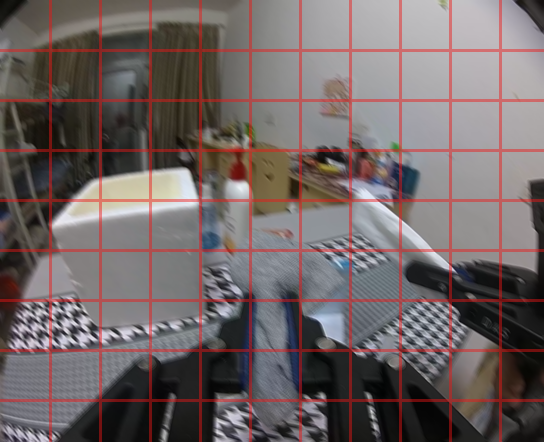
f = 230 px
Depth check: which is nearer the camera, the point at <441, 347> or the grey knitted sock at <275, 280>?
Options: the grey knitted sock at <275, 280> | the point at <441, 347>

the grey knitted sock at <275, 280>

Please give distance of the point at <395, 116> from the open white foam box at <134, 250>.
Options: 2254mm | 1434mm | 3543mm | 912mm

1434mm

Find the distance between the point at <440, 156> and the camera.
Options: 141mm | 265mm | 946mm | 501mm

946mm

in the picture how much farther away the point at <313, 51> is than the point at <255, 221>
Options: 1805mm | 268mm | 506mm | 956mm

956mm

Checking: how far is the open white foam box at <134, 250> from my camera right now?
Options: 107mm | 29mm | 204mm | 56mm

204mm

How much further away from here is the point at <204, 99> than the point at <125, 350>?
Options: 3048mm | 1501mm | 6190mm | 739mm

3048mm

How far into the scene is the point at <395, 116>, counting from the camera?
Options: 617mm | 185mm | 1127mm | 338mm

1127mm

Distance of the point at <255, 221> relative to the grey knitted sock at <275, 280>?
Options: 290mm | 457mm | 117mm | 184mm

457mm

